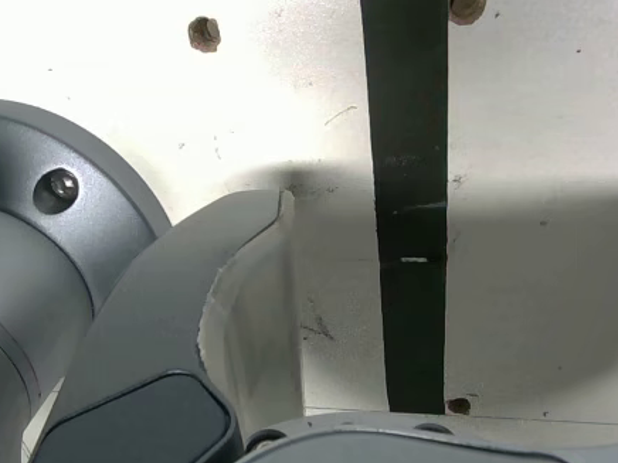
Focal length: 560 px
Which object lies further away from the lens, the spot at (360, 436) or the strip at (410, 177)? The strip at (410, 177), it's more distant.
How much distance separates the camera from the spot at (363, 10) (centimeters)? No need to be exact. It's roughly 13 cm from the lens.
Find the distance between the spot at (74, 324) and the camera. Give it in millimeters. Looks like 157 mm.
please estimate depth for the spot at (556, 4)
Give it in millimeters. I'd say 128 mm.
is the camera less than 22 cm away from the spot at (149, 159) Yes.
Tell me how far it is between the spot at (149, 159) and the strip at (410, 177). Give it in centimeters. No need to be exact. It comes to 8 cm.
